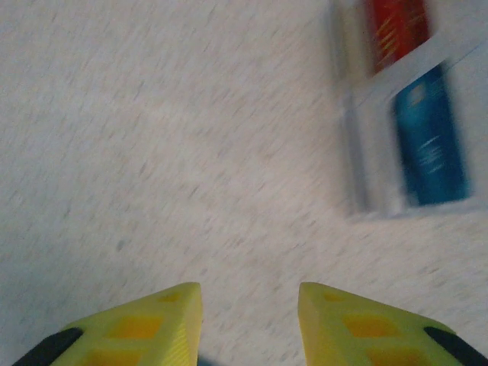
(1) Suppose the image is a map with north at the bottom. Is the red card at 396,27 north of the blue card at 428,148?
[A] no
[B] yes
Solution: A
(2) When a scanner sweeps this picture from top to bottom, does it reach the blue card at 428,148 later than the red card at 396,27?
[A] yes
[B] no
Solution: A
